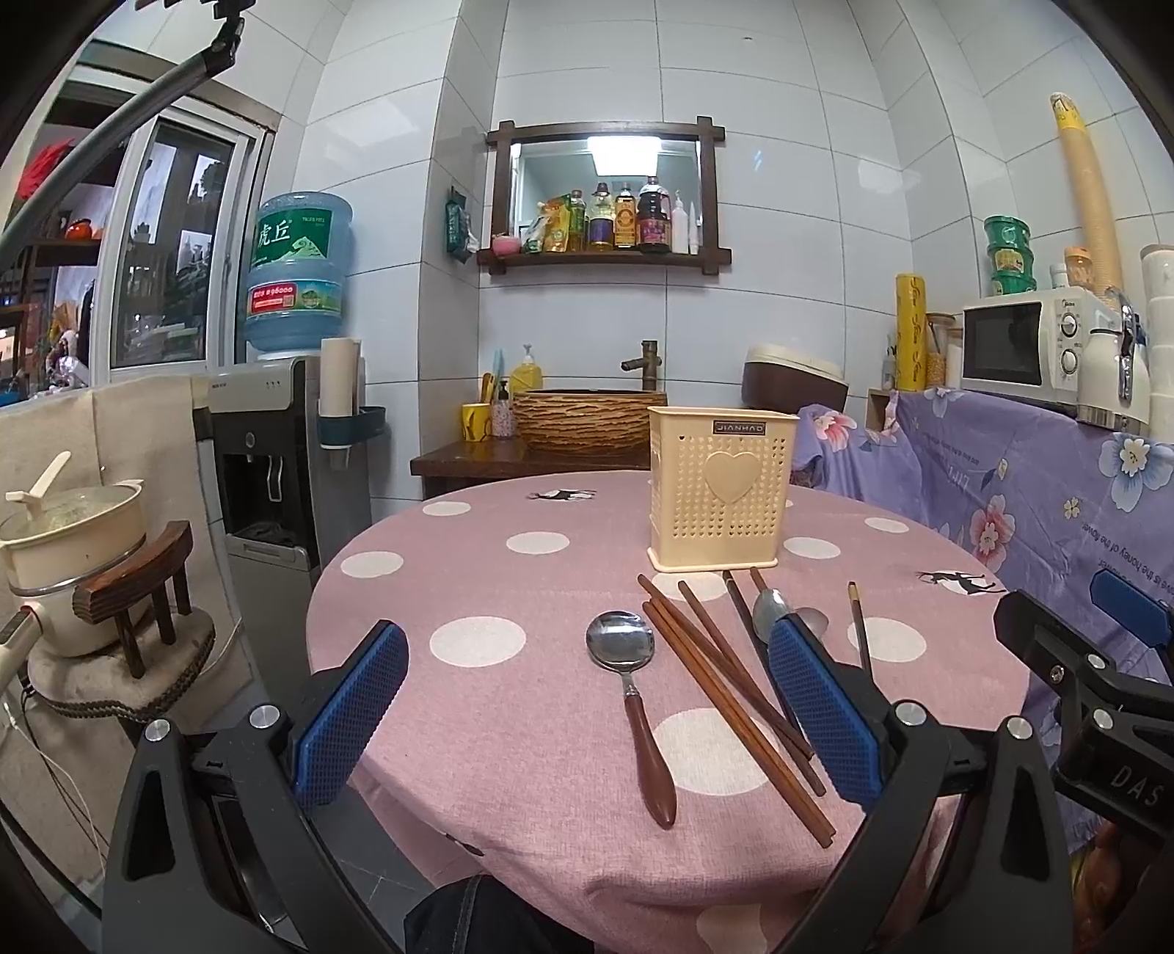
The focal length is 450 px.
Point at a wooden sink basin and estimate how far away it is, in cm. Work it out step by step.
Pixel: (564, 422)
Edges: (590, 390), (590, 453)
Apparent size = 453 - 390 = 63 px
True size: about 14.0 cm
Depth = focal length * true size / apparent size = 450 * 14.0 / 63 = 100.0 cm
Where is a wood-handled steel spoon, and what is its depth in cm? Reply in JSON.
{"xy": [621, 643], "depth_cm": 28.5}
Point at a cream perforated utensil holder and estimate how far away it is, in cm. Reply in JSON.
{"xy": [719, 461], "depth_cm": 40.3}
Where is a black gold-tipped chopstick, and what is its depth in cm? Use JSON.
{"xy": [853, 594], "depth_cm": 36.1}
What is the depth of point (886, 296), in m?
1.171
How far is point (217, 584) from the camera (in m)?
0.846
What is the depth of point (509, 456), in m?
1.019
